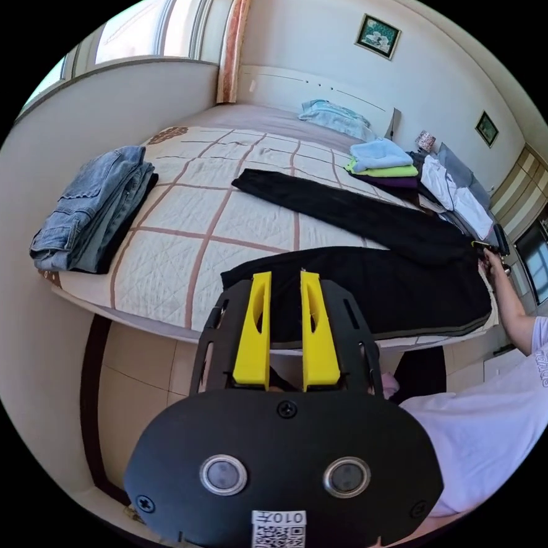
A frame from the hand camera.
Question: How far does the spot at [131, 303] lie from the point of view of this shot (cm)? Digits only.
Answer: 33.6

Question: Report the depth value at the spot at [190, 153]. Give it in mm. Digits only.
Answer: 664

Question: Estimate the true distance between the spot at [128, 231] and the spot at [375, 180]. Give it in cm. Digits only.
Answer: 110.0

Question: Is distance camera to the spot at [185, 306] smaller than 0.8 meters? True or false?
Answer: True

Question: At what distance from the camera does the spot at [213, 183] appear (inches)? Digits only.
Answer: 21.7

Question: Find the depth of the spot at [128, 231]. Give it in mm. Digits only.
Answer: 388

